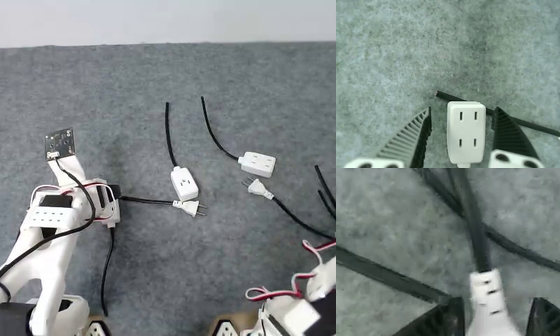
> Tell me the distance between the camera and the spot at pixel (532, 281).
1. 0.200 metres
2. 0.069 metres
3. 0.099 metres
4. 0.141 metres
4
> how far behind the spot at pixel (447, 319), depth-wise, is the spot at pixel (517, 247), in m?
0.020 metres.
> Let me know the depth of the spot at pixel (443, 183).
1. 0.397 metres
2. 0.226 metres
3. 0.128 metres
3
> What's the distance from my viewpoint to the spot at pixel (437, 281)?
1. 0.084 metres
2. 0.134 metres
2
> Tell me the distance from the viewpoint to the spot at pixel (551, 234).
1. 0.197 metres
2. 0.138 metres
2
